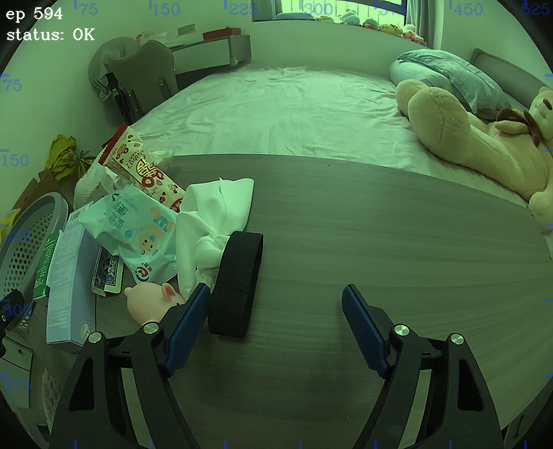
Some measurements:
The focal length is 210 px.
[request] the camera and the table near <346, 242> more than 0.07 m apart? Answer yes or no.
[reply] yes
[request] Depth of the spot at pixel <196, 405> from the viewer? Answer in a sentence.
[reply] The range from the camera to the spot at pixel <196, 405> is 0.088 m.
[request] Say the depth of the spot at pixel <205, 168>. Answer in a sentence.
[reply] The spot at pixel <205, 168> is at a depth of 0.222 m.
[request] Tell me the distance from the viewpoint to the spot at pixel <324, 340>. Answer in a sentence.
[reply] In camera coordinates, the spot at pixel <324, 340> has a depth of 0.114 m.
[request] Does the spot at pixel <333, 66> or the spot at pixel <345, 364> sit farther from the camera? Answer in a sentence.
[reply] Comparing how far the spot at pixel <333, 66> and the spot at pixel <345, 364> are from the camera, the farther is the spot at pixel <333, 66>.
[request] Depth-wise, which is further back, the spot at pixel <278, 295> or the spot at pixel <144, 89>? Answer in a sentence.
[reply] Of the spot at pixel <278, 295> and the spot at pixel <144, 89>, the one sitting further away is the spot at pixel <144, 89>.
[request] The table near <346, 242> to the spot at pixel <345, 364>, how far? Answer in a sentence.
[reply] The table near <346, 242> and the spot at pixel <345, 364> are 0.089 m apart.
